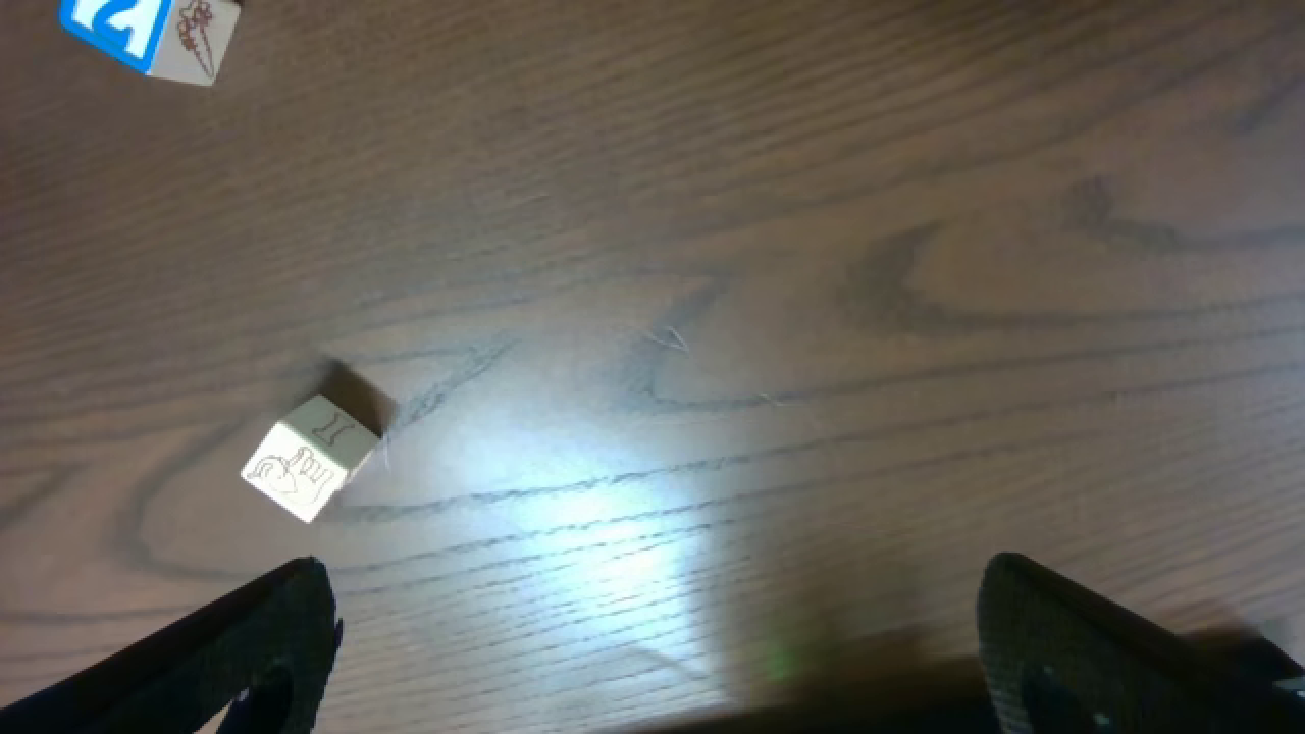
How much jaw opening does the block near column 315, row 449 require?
3.1 cm
